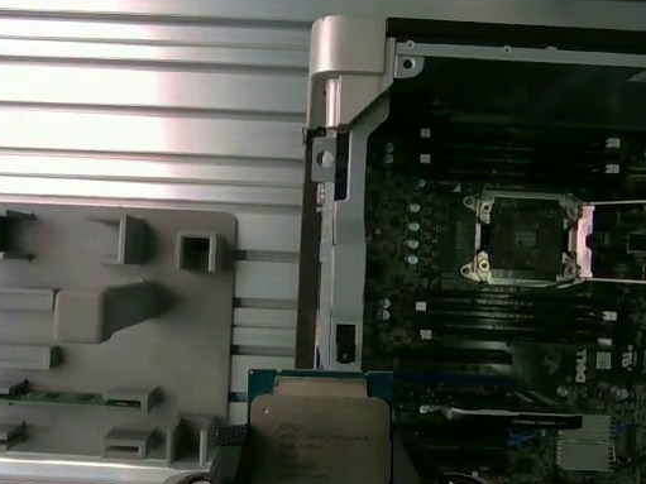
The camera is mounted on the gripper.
Say the depth of the point at (642, 228). Give it in centimeters. Return JSON.
Answer: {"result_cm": 42.0}
Say the depth of the point at (368, 324). Give it in centimeters. Return JSON.
Answer: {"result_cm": 40.4}
Say the depth of the point at (386, 171). Give it in centimeters. Return JSON.
Answer: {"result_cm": 40.9}
Say the depth of the point at (290, 451). Give it in centimeters. Return JSON.
Answer: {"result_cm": 15.0}
Say the depth of the point at (127, 137). Give it in centimeters. Return JSON.
Answer: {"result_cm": 42.0}
Say the depth of the point at (300, 468). Give it in centimeters. Return JSON.
Answer: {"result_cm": 15.0}
